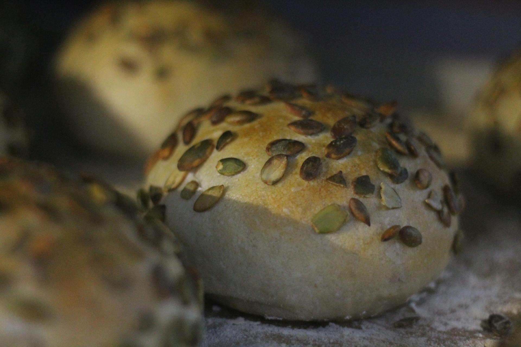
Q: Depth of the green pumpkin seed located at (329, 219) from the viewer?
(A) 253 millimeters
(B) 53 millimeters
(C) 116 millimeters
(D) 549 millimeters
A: (A)
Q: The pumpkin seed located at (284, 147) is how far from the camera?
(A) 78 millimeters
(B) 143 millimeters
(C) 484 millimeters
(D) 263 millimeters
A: (D)
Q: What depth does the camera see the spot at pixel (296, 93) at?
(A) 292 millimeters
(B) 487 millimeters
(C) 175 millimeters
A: (A)
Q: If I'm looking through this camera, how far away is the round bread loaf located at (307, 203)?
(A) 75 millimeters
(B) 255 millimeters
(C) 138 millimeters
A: (B)
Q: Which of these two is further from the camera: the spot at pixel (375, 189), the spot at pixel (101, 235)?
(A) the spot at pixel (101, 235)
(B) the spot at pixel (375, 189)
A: (B)
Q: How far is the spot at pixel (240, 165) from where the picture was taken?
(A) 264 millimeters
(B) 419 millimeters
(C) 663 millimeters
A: (A)
